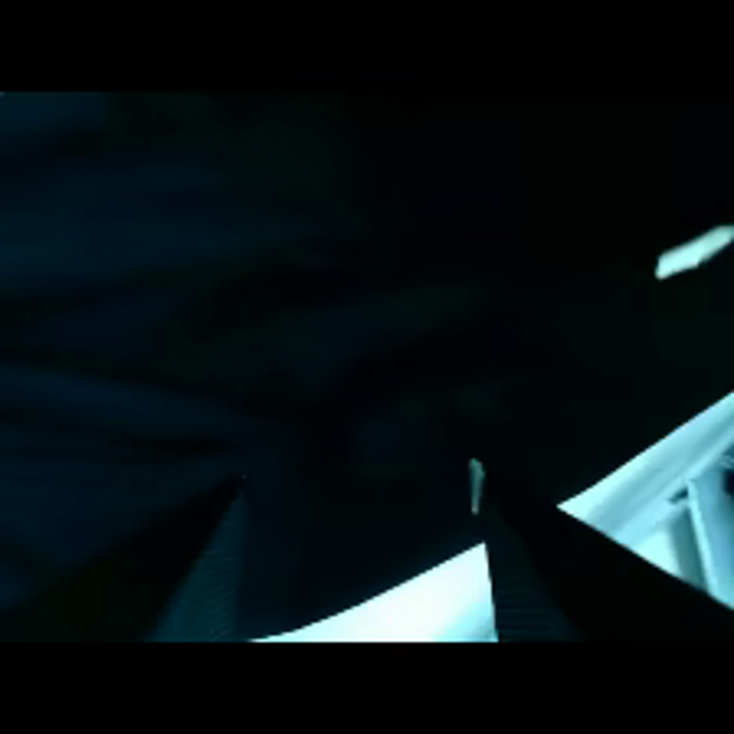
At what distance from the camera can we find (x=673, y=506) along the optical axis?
480mm

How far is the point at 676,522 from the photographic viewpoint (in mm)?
483

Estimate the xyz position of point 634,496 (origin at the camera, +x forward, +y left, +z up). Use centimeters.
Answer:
(46.4, -17.2, -6.9)

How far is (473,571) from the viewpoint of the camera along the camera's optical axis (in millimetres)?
390

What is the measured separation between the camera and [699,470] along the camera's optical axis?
48.5 centimetres

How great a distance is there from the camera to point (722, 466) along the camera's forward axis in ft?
1.61

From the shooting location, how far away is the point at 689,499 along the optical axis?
1.577ft

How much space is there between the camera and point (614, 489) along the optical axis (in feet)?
1.45

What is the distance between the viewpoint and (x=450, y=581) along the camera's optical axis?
382 millimetres

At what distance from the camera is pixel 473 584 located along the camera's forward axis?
39.0 cm

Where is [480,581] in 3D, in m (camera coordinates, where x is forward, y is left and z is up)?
(0.393, -0.069, -0.101)

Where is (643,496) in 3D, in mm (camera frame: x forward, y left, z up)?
(469, -180, -70)
